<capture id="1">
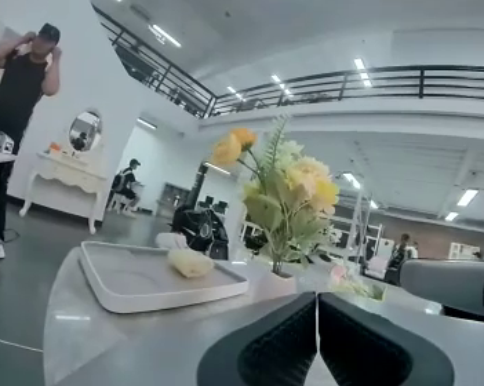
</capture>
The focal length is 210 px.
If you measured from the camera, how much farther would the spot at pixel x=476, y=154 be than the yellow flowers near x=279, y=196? about 139.5 centimeters
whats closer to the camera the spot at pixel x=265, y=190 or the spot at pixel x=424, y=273 the spot at pixel x=424, y=273
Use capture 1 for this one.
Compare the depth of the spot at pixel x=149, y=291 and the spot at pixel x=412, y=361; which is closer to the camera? the spot at pixel x=412, y=361
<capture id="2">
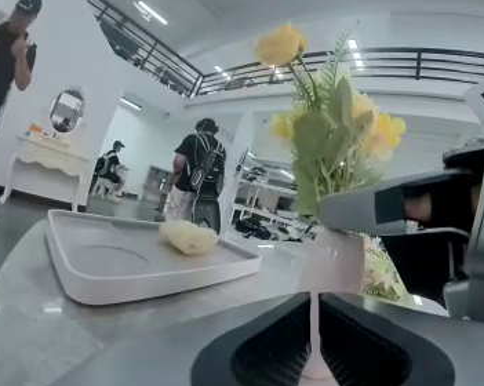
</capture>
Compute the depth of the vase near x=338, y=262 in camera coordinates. about 13.0 centimeters
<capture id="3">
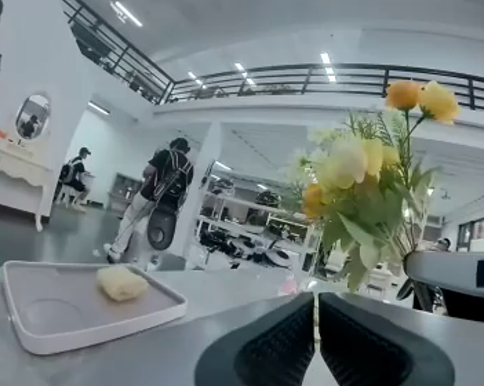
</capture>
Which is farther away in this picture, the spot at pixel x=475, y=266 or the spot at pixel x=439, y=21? the spot at pixel x=439, y=21
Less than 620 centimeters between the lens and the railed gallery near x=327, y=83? yes
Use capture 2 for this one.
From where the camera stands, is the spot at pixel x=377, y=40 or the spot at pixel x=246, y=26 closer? the spot at pixel x=377, y=40
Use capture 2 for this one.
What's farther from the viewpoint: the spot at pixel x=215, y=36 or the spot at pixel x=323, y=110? the spot at pixel x=215, y=36
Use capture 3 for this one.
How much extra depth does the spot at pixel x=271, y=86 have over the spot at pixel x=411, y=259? about 331.8 centimeters
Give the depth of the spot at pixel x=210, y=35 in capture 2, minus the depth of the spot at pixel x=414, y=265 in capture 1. 467.0 centimeters
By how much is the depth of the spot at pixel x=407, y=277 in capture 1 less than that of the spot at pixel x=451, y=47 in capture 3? 169.8 centimeters
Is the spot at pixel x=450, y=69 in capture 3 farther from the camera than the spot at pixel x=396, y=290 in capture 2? yes
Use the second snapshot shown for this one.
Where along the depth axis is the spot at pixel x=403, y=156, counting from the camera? about 297.2 centimeters
